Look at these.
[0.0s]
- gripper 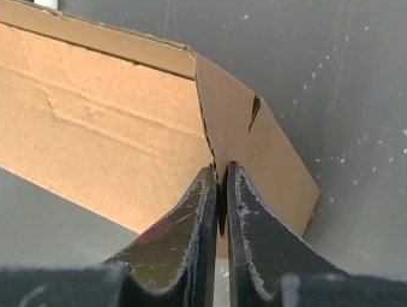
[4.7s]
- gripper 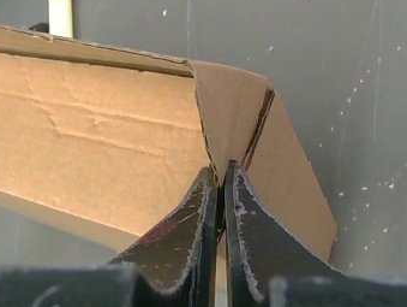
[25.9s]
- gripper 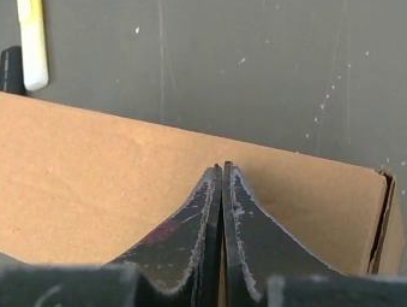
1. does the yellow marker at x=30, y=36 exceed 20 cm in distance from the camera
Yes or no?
yes
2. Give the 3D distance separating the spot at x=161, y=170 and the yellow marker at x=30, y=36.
35.7 cm
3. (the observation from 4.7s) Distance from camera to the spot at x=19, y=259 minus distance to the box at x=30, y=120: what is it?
21.6 cm
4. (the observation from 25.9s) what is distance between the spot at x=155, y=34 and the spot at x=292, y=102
14.8 cm
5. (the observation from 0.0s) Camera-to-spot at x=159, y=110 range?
18.5 cm
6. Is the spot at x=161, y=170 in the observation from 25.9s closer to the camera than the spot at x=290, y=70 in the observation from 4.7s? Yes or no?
yes
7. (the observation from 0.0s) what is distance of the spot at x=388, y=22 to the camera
33.4 cm
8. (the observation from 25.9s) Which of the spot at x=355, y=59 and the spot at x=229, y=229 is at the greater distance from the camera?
the spot at x=355, y=59
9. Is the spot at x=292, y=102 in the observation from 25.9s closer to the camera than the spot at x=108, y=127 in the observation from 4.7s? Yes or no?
no
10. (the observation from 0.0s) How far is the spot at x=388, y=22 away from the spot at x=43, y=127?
25.9 cm
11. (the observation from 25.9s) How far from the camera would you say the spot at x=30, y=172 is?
18.6 cm
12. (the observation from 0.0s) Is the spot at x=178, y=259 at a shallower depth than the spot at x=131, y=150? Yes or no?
yes
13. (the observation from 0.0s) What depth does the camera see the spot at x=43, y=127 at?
19.9 cm
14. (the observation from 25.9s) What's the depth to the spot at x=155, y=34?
42.1 cm
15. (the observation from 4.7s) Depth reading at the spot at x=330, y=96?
34.0 cm
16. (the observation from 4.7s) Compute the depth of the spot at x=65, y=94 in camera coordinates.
19.7 cm
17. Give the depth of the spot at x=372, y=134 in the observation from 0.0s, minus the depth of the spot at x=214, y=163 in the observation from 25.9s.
16.8 cm
